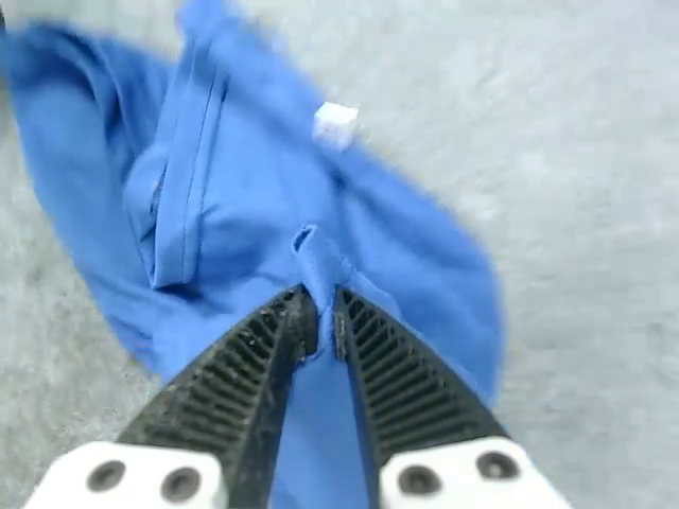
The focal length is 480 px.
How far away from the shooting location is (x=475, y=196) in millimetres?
252

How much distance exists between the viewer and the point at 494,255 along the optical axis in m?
0.25

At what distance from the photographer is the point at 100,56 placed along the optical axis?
213 mm

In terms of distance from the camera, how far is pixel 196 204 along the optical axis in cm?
19.9

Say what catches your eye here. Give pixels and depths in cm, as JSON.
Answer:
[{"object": "blue shirt", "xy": [243, 191], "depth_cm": 20.5}, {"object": "white label", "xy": [335, 124], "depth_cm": 22.1}]

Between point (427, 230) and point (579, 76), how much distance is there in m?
0.12

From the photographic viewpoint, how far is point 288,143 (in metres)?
0.22

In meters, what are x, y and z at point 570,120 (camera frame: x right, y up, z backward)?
(0.125, 0.067, -0.256)

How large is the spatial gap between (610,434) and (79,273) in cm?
28.7

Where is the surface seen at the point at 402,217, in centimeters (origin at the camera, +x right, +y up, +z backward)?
(3.2, 1.4, -22.6)

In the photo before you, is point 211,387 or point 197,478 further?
point 211,387

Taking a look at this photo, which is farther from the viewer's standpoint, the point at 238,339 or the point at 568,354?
the point at 568,354

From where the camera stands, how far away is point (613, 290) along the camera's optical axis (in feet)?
0.86

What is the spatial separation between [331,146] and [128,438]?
163 millimetres

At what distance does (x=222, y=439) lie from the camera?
0.08 meters

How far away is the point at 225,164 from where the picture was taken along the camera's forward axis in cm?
21.0

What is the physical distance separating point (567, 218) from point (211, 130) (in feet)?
0.61

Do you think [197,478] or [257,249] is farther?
[257,249]
